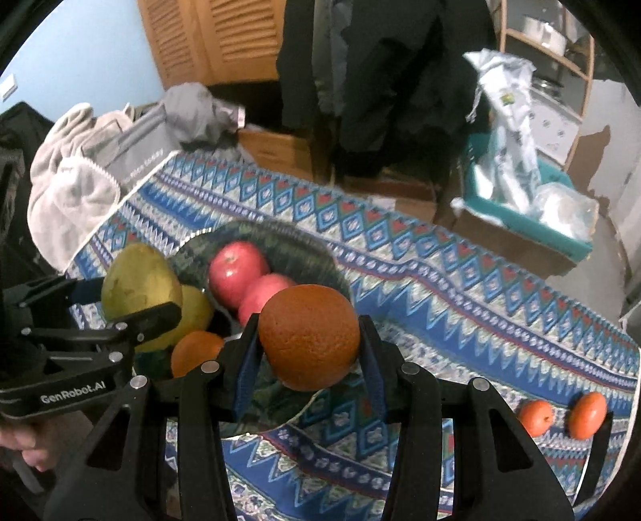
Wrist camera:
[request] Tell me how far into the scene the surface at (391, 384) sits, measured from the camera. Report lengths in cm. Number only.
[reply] 6.9
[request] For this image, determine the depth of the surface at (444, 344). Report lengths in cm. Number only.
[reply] 21.3
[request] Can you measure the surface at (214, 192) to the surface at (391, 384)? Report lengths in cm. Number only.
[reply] 40.8
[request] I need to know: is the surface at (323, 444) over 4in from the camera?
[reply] yes
